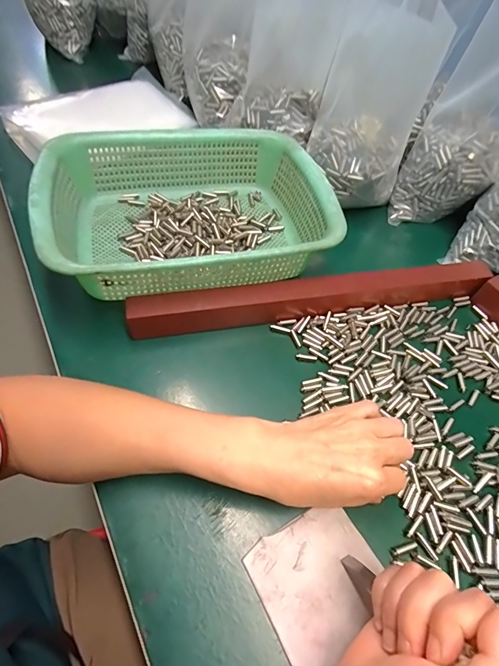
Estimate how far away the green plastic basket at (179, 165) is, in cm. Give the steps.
Edges: (28, 221), (344, 215)
Physical size ≈ 35.6 cm
Size in the image = √((344 - 28)² + (221 - 215)²) = 316 px
Focal length ≈ 350 px
Depth = focal length · physical size / size in the image = 350 · 35.6 / 316 = 39.4 cm
